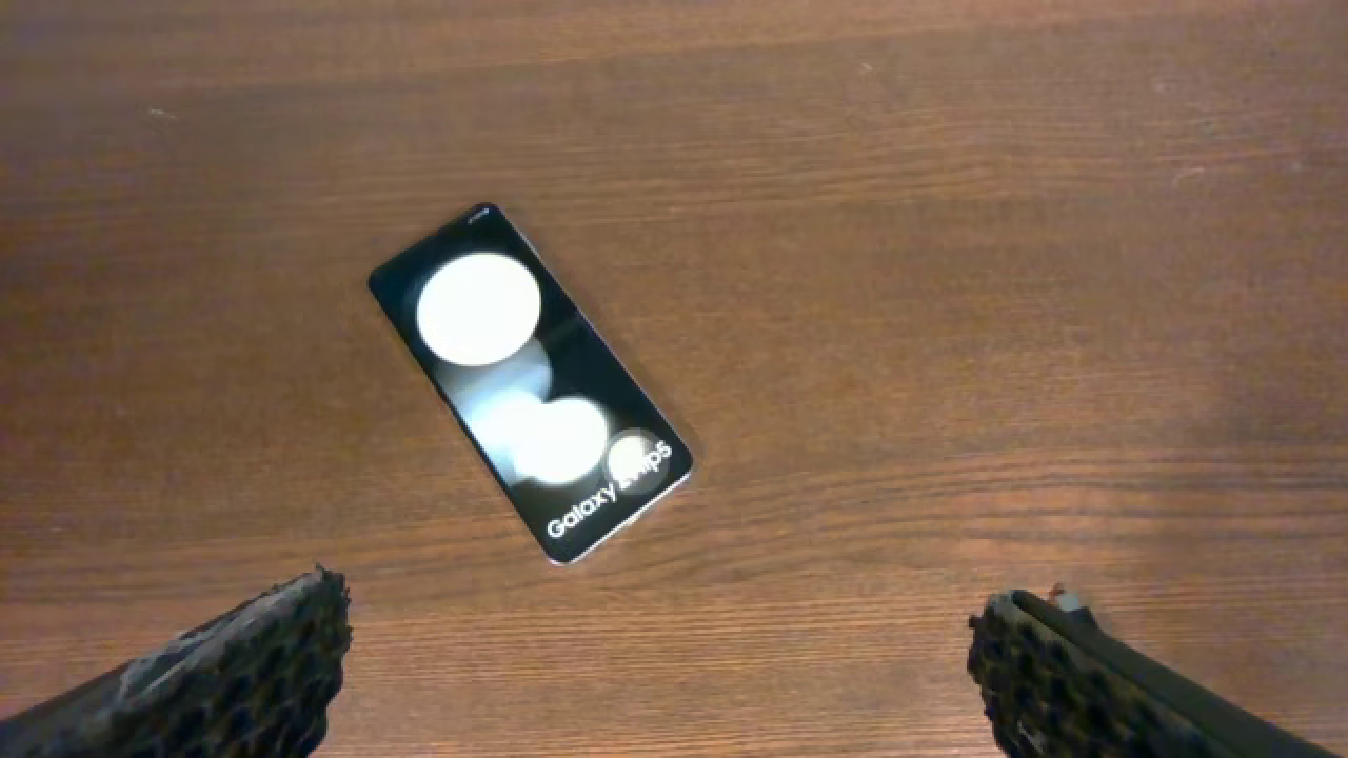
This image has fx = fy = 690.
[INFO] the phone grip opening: 7.0 cm
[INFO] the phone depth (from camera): 28.5 cm
